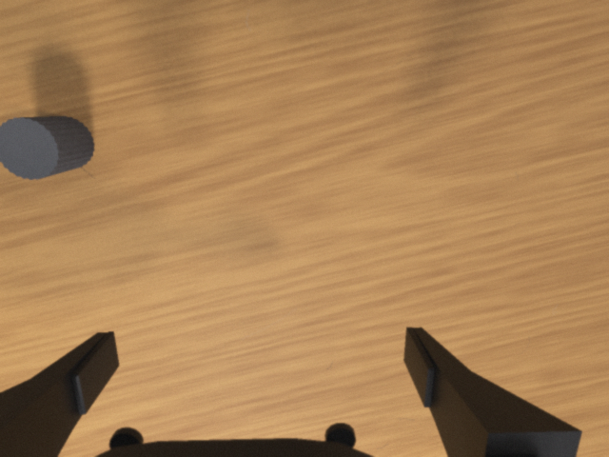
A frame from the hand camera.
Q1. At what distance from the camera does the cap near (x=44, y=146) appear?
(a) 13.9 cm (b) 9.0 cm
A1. (a)

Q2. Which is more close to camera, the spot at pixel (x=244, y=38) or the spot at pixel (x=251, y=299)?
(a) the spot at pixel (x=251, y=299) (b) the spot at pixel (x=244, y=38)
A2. (b)

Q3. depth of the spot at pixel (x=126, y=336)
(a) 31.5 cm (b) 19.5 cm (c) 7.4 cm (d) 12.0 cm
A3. (b)

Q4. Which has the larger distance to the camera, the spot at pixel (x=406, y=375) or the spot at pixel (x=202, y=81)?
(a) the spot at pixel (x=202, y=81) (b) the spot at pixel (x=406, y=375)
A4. (b)

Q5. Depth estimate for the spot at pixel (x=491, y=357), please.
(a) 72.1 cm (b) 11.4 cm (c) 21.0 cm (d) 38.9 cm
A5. (c)

